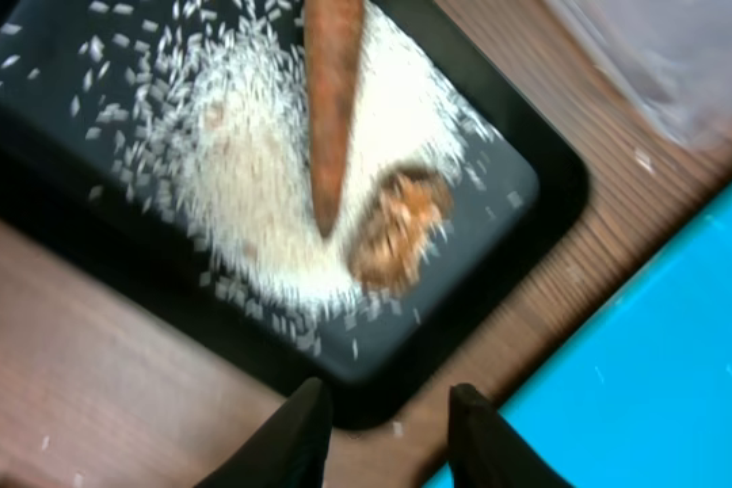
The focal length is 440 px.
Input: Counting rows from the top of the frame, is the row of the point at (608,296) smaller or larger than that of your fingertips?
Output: smaller
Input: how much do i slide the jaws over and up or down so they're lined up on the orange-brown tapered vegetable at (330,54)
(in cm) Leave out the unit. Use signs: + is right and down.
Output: [-2.6, -6.3]
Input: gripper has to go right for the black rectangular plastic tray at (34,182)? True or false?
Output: false
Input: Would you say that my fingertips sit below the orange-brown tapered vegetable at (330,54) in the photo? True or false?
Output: true
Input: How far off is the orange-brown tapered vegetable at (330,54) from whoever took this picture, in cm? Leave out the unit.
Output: 19.0
